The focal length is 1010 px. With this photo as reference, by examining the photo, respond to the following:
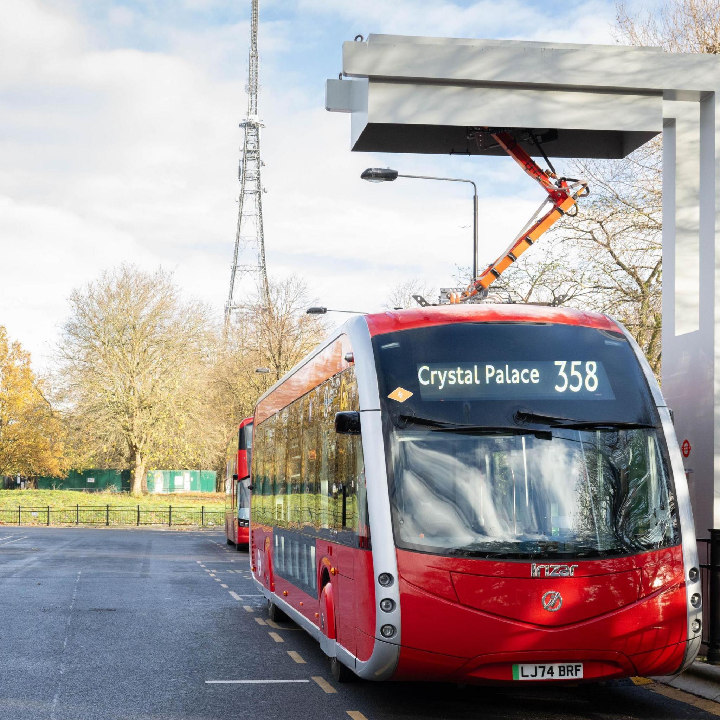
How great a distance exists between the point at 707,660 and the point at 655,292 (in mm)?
13037

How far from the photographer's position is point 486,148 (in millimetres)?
13742

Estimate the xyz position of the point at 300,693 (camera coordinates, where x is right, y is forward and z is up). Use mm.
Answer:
(-520, 8836, -2933)

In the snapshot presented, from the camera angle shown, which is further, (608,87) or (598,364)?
(608,87)

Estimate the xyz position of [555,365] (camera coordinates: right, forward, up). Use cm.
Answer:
(155, 797, -5)

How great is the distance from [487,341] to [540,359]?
443 mm

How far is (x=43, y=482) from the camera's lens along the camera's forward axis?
242 feet

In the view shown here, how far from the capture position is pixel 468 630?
23.6 ft

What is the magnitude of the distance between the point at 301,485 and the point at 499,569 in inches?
175

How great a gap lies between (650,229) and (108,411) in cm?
3995

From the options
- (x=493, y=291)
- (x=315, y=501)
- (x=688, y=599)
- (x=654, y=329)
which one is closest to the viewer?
(x=688, y=599)

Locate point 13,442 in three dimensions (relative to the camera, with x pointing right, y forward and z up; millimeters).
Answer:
(-21422, 62250, -5081)

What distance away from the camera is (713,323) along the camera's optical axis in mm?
10742

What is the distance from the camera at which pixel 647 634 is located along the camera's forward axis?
291 inches

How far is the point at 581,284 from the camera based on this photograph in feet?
74.4

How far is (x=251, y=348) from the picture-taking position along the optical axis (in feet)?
169

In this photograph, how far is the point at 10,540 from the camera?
3584cm

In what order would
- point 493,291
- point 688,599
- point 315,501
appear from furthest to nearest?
point 493,291
point 315,501
point 688,599

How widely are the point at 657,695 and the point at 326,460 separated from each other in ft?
12.1

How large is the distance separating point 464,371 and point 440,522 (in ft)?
4.00

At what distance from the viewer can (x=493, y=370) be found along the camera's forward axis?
7.91 metres

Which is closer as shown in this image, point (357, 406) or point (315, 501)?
point (357, 406)
